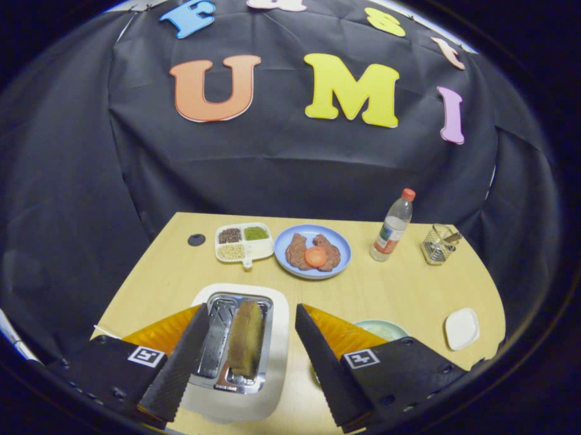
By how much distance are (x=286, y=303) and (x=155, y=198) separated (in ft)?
2.39

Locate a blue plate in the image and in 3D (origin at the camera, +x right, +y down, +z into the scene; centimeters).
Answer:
(314,251), at (6.3, 9.8, 51.3)

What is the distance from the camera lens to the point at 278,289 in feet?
1.40

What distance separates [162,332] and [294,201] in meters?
0.71

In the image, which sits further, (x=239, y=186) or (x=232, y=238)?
(x=239, y=186)

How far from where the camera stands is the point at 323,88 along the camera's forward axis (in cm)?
55.5

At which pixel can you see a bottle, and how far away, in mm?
(393, 227), 465 mm

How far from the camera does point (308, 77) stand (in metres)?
0.53

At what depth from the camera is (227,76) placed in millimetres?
496

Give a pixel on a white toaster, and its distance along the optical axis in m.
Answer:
(281, 360), 0.155 m

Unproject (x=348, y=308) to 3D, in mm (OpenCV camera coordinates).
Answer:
(134, 224, 389)

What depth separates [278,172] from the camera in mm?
712

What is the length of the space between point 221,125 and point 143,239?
0.63 meters

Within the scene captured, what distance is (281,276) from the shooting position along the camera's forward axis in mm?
462

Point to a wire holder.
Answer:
(439, 244)

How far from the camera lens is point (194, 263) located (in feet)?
1.51

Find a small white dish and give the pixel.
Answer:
[461,328]

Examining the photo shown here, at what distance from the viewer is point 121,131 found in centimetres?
48.7

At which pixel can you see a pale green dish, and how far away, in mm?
[383,329], 315 mm

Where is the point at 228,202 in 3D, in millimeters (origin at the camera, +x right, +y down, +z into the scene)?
(-235, -65, 743)

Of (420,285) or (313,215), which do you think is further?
(313,215)

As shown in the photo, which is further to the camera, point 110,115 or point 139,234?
point 139,234

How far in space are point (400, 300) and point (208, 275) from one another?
0.48 metres
